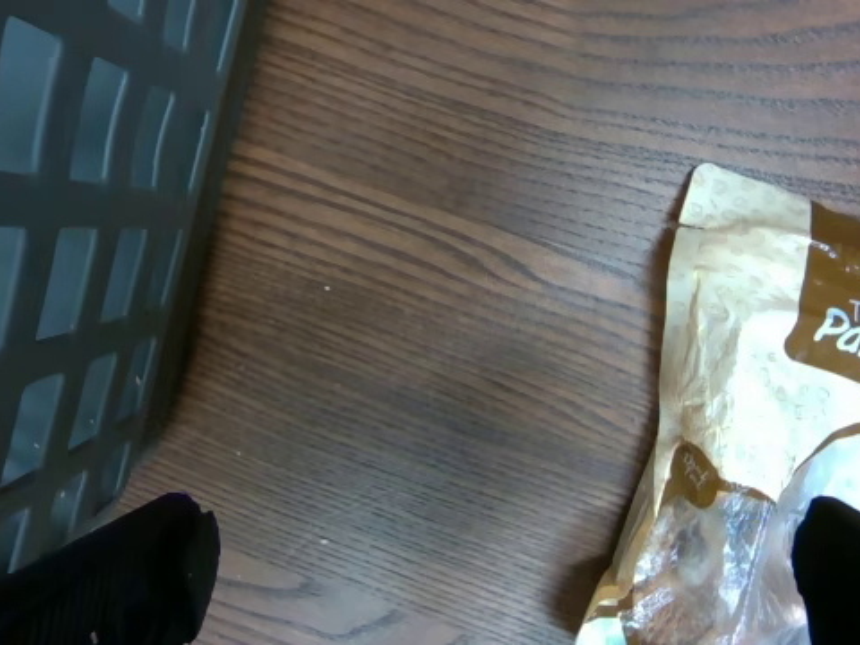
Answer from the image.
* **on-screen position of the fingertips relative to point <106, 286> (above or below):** Below.
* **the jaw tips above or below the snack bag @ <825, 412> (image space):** Below.
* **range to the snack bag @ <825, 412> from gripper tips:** 157 mm.
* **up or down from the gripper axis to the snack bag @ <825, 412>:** Down.
